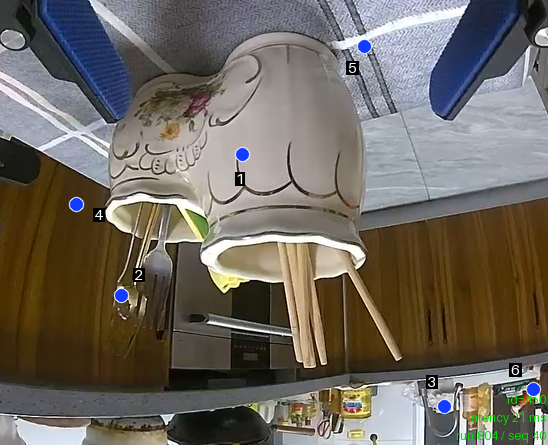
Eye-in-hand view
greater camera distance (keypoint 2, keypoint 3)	keypoint 3
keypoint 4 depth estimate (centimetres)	54.1
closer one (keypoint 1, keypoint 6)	keypoint 1
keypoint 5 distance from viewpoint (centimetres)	21.2
